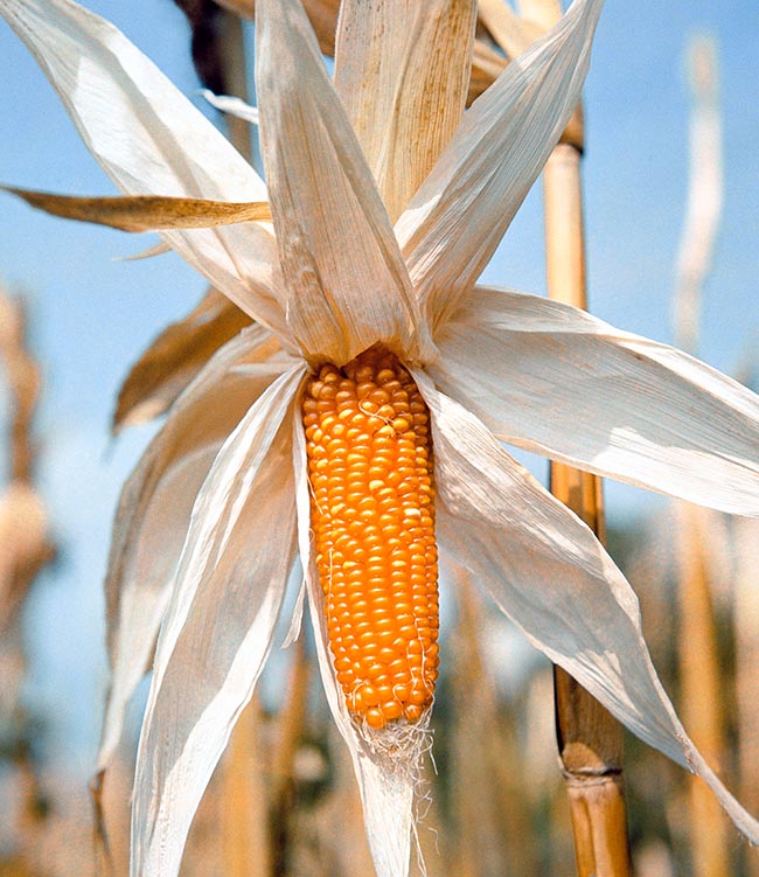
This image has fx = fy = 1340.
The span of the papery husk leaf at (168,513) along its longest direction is 17.6 centimeters.
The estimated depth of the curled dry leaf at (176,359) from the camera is 55.4 centimeters.
